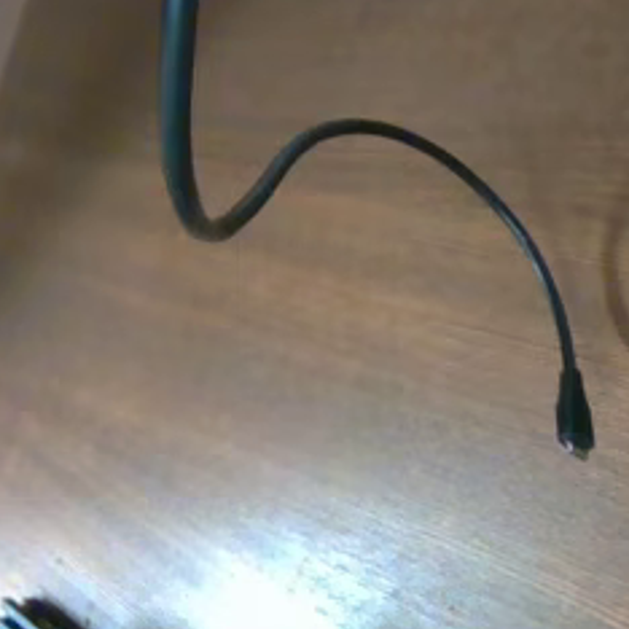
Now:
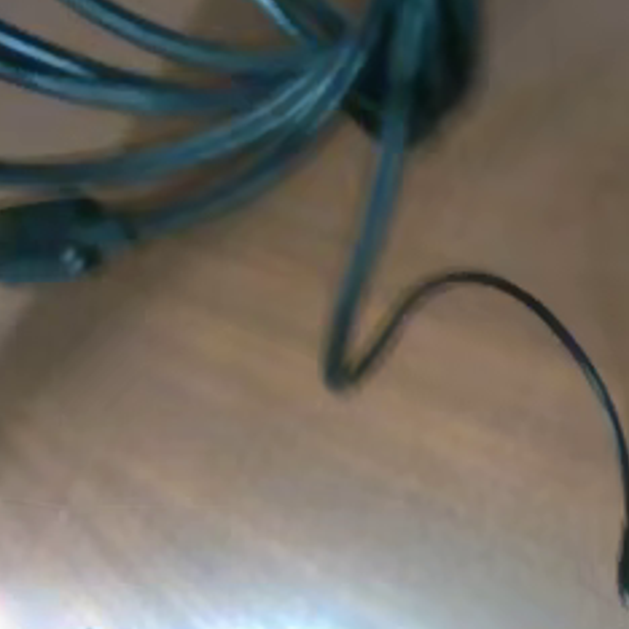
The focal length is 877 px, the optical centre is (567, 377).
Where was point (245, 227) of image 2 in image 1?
[148, 127]
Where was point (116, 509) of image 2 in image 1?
[65, 438]
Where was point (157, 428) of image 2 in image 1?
[92, 350]
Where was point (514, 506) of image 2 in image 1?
[459, 371]
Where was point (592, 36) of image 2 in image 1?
out of view
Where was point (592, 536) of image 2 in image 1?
[540, 389]
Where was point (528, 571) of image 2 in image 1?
[480, 434]
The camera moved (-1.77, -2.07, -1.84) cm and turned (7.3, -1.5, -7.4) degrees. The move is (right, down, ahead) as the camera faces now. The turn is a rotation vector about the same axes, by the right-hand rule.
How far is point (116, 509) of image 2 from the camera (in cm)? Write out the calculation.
In image 1: (65, 438)
Lens distortion: small
Corrected for the turn = (65, 438) rotated by (-7.3, 1.5, 7.4) degrees = (78, 486)
Shift in x = 78 − 116 = -38 px
Pixels from centre = 78 − 567 = -489 px
Depth = (focal length × move right − pixels from centre × move ahead) / shift = (877 × (-1.77) − (-489) × (-1.84)) / (-38) = (-1552.29 − 899.76) / (-38) = -2452.05 / (-38) = 64.5 cm
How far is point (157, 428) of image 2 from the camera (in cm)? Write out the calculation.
In image 1: (92, 350)
Lens distortion: small
Corrected for the turn = (92, 350) rotated by (-7.3, 1.5, 7.4) degrees = (121, 402)
Shift in x = 121 − 157 = -36 px
Pixels from centre = 121 − 567 = -446 px
Depth = (focal length × move right − pixels from centre × move ahead) / shift = (877 × (-1.77) − (-446) × (-1.84)) / (-36) = (-1552.29 − 820.64) / (-36) = -2372.93 / (-36) = 65.9 cm
